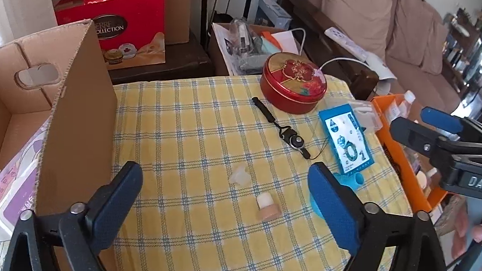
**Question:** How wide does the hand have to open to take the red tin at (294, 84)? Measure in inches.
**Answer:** Around 4.2 inches.

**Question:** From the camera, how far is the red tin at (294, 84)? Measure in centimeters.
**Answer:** Around 31.5 centimeters.

